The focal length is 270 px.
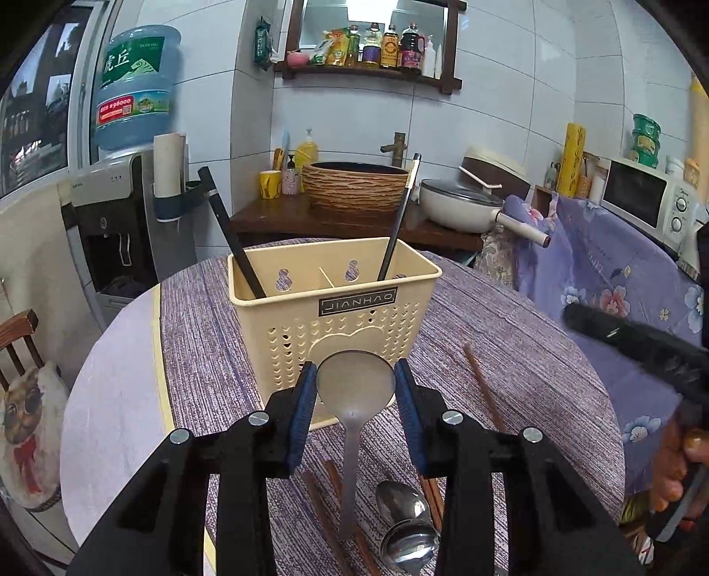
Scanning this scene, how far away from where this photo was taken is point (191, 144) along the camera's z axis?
2.112 ft

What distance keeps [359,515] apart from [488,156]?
3.613 feet

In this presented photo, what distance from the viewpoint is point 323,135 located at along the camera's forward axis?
3.258ft

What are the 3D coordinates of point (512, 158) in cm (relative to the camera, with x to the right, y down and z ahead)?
(74.2, -65.8, 100.9)

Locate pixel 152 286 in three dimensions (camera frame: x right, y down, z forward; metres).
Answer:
(-0.586, -0.032, 0.625)

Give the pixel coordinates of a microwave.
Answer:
(647,200)

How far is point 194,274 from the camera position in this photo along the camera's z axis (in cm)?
44.0

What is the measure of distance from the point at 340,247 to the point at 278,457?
0.577 feet

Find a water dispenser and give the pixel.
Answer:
(111, 222)

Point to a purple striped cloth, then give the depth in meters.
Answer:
[510,337], 0.374 meters

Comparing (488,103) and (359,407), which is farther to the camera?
(488,103)

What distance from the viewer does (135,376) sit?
0.769 feet

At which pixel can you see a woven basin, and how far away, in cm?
(355,184), 71.3 cm

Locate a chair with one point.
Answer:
[21,325]

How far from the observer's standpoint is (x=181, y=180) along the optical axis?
1.791 feet

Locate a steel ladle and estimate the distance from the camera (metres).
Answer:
(355,390), 0.120 metres

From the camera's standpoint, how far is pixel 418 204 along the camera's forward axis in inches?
40.04

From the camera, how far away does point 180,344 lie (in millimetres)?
293

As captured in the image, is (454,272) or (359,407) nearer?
(359,407)

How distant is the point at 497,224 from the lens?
0.745 meters

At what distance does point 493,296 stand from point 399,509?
0.428 meters

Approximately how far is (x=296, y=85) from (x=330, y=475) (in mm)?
1258

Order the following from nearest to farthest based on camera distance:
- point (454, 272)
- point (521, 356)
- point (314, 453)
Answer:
point (314, 453) < point (521, 356) < point (454, 272)
